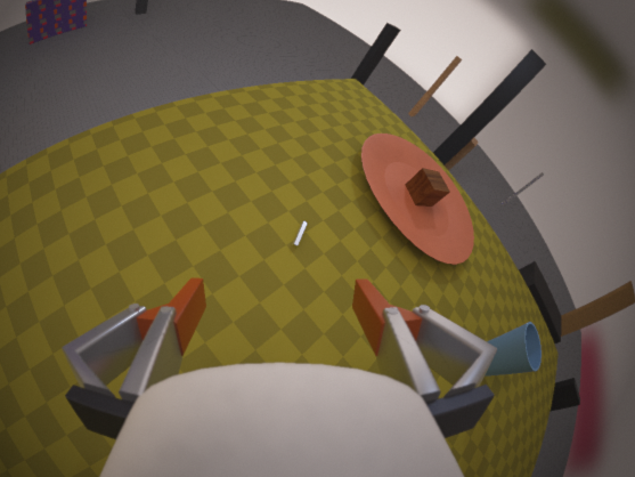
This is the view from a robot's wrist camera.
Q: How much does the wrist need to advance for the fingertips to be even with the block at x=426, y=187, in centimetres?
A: 25.1
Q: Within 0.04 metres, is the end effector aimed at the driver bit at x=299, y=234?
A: yes
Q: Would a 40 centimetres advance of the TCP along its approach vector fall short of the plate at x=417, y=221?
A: no
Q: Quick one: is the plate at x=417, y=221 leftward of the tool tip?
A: no
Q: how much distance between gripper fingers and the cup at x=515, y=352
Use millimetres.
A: 321
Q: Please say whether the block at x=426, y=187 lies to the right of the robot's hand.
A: yes
